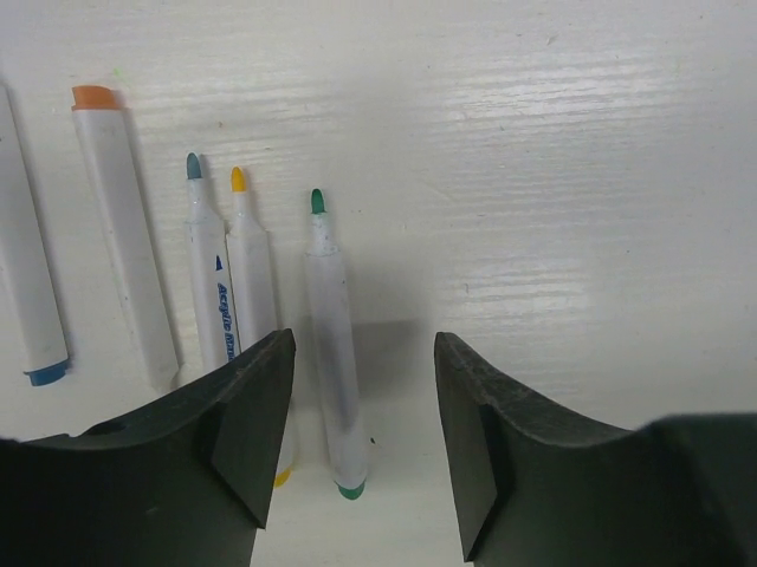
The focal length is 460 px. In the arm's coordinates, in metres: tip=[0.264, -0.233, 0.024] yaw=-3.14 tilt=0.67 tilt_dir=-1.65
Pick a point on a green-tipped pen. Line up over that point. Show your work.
Green-tipped pen: pixel (332, 332)
Going straight down, the gripper lands at: (362, 329)
Offset right in the image ≈ -0.010 m
Offset up in the image ≈ 0.000 m
Image right, in the arm's axes = (cos(yaw), sin(yaw)) = (cos(-3.14), sin(-3.14)) = (-1.000, -0.002)
Image up, in the arm's axes = (-sin(yaw), cos(yaw)) = (0.002, -1.000)
Move = offset right × image right + offset up × image up = -0.010 × (-1.000, -0.002) + 0.000 × (0.002, -1.000) = (0.010, 0.000) m
New position = tip + move = (0.264, -0.233) + (0.010, 0.000) = (0.274, -0.233) m
Length of the move = √(0.010² + 0.000²) = 0.010 m
Lined up before the move (within 0.02 m)? 0.010 < 0.02, so yes
